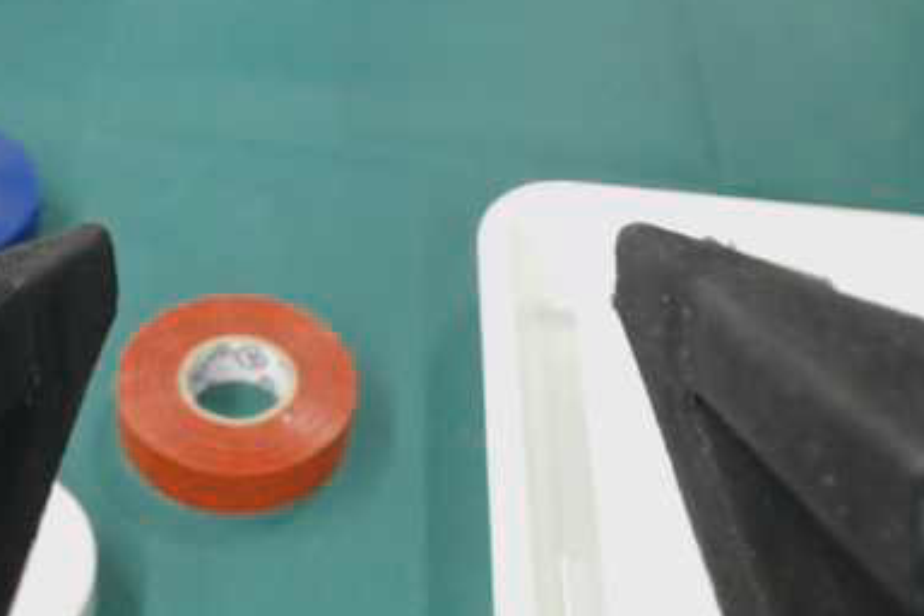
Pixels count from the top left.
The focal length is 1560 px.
how wide the red roll is?
[A] 7.0 centimetres [B] 3.5 centimetres
A
what depth is the red roll at
[A] 23.7 centimetres [B] 44.6 centimetres
B
